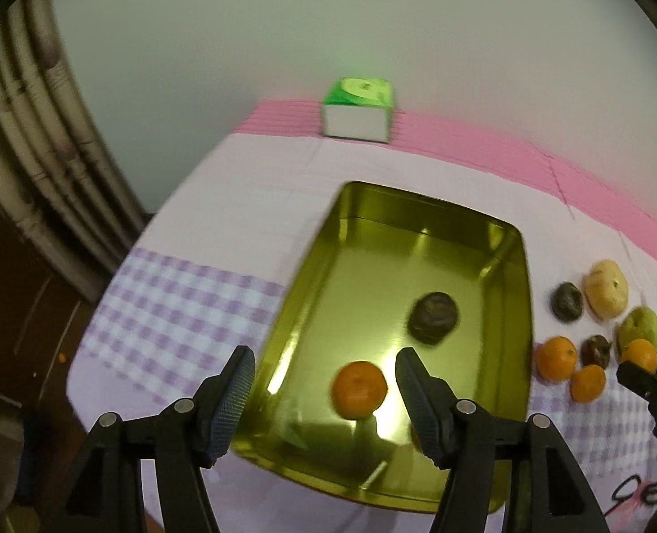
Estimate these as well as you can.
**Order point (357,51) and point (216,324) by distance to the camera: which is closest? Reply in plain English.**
Going with point (216,324).

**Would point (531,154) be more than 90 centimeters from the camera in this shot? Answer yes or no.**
No.

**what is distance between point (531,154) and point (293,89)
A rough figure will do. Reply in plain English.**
Around 46 centimeters, point to point.

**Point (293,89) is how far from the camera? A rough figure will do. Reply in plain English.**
Roughly 45 centimeters from the viewpoint.

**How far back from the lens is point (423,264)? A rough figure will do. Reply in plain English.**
Maybe 25 centimeters.

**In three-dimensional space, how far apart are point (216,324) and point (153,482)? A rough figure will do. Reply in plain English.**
16 centimeters

